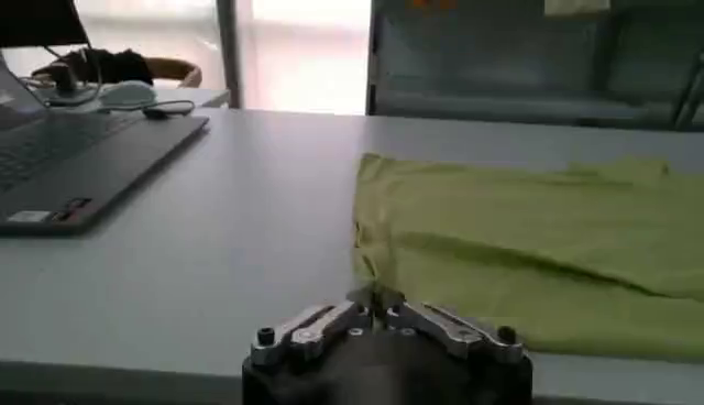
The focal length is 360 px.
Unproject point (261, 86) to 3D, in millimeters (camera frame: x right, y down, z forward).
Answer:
(-459, -601, 1806)

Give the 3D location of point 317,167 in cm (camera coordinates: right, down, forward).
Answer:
(-4.6, -5.0, 46.1)

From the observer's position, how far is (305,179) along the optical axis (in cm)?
42.9

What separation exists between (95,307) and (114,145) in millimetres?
298

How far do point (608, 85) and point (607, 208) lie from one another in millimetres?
1375

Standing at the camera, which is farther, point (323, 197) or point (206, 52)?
point (206, 52)

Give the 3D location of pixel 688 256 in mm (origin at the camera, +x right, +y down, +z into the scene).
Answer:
(286, 43, 308)

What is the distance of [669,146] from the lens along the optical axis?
2.003 ft

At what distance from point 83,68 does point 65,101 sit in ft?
3.249

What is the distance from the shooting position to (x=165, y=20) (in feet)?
5.642

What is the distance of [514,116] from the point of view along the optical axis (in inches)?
50.61

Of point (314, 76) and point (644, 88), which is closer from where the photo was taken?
point (644, 88)

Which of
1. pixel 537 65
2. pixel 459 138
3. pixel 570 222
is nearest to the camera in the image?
pixel 570 222

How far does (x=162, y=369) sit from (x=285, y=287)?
0.090 meters

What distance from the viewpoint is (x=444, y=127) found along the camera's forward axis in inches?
26.17

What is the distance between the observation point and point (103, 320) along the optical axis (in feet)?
0.740

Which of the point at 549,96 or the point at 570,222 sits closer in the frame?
the point at 570,222

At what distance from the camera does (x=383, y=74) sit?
152.0 centimetres

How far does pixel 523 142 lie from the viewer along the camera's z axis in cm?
59.9

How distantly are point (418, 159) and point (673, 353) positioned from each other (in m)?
0.339

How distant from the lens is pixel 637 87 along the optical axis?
136.3 cm

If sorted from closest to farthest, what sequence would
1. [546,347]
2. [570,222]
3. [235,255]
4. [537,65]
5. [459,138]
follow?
1. [546,347]
2. [235,255]
3. [570,222]
4. [459,138]
5. [537,65]

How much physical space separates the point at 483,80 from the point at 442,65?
17.7 cm
